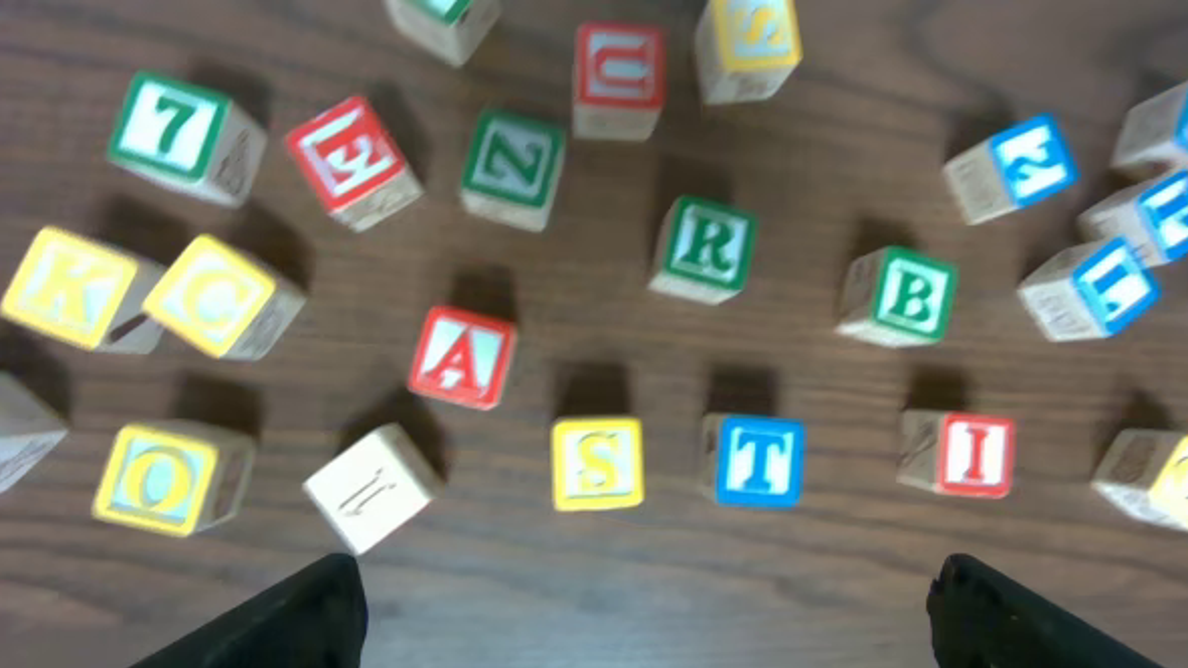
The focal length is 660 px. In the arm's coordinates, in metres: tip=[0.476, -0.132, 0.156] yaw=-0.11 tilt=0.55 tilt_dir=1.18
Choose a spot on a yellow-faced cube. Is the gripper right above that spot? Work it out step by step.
Yellow-faced cube: at (595, 441)
Going straight down, the gripper lands at: (575, 489)
Gap right in the picture ≈ 0.006 m
Gap up in the picture ≈ 0.017 m
Picture right, in the arm's axes = (cos(yaw), sin(yaw)) = (cos(-0.11), sin(-0.11)) = (0.994, -0.110)
Picture up, in the arm's axes = (-sin(yaw), cos(yaw)) = (0.110, 0.994)
Move = gap right × picture right + gap up × picture up = 0.006 × (0.994, -0.110) + 0.017 × (0.110, 0.994) = (0.008, 0.016) m
Target = tip + move = (0.476, -0.132) + (0.008, 0.016) = (0.484, -0.116) m
Length of the move = √(0.008² + 0.016²) = 0.018 m
Lined up (within 0.02 m)? 0.018 < 0.02, so yes
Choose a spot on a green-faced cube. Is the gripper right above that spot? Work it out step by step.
Green-faced cube: at (901, 284)
Going straight down, the gripper lands at: (575, 489)
Gap right in the picture ≈ 0.119 m
Gap up in the picture ≈ 0.074 m
Picture right, in the arm's axes = (cos(yaw), sin(yaw)) = (cos(-0.11), sin(-0.11)) = (0.994, -0.110)
Picture up, in the arm's axes = (-sin(yaw), cos(yaw)) = (0.110, 0.994)
Move = gap right × picture right + gap up × picture up = 0.119 × (0.994, -0.110) + 0.074 × (0.110, 0.994) = (0.126, 0.060) m
Target = tip + move = (0.476, -0.132) + (0.126, 0.060) = (0.602, -0.072) m
Length of the move = √(0.126² + 0.060²) = 0.140 m
Lined up (within 0.02 m)? 0.140 ≥ 0.02, so no
